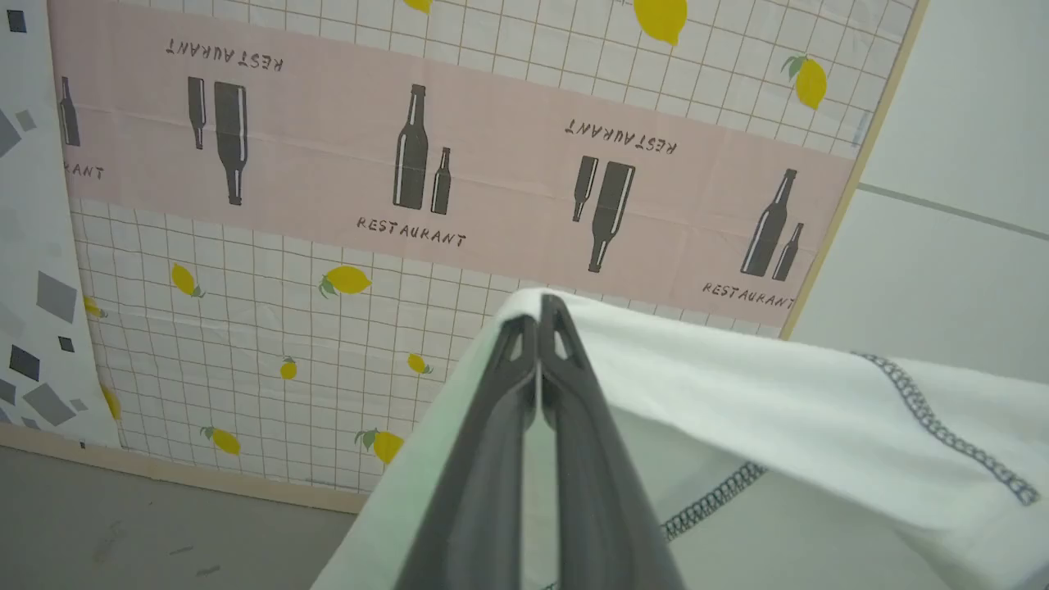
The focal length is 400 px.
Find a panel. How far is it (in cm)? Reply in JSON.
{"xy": [410, 165], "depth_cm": 62.9}
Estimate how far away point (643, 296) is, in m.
0.710
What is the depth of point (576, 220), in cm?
66.4
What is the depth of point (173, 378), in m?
0.755
